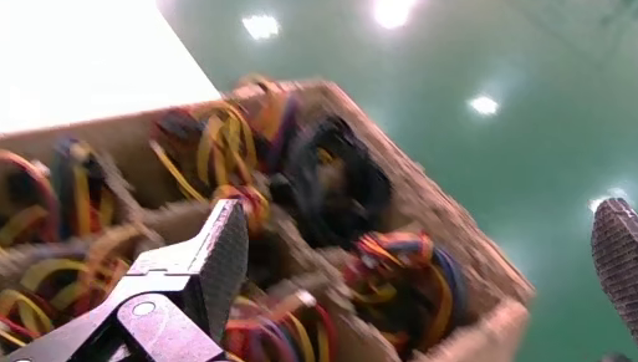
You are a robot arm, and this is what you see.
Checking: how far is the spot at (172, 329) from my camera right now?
9.7 centimeters

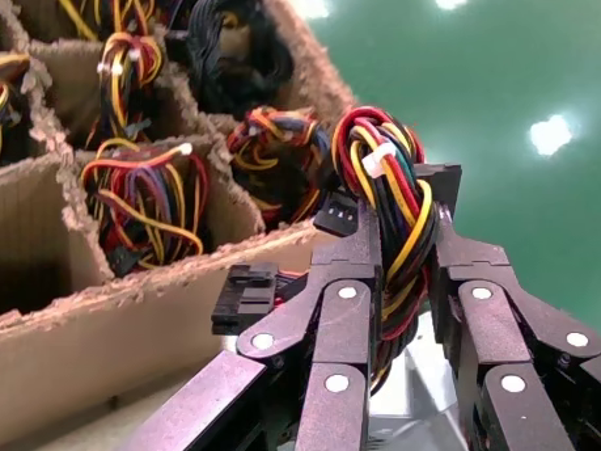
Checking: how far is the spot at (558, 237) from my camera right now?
163.4 centimeters

